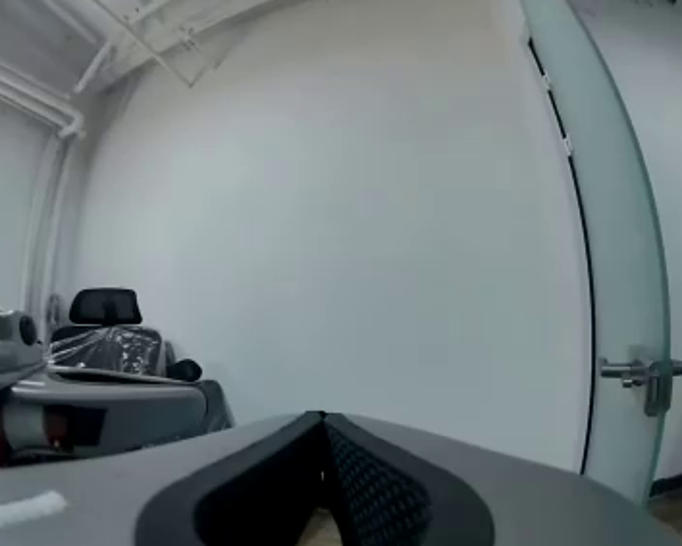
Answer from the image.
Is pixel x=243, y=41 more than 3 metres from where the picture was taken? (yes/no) No.
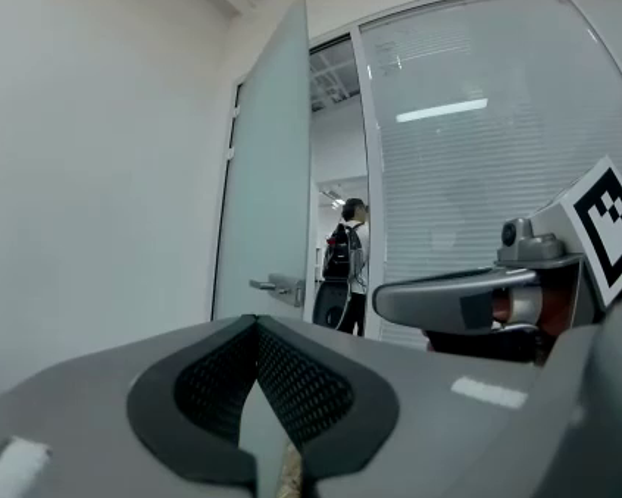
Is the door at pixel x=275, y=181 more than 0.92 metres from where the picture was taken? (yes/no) No.
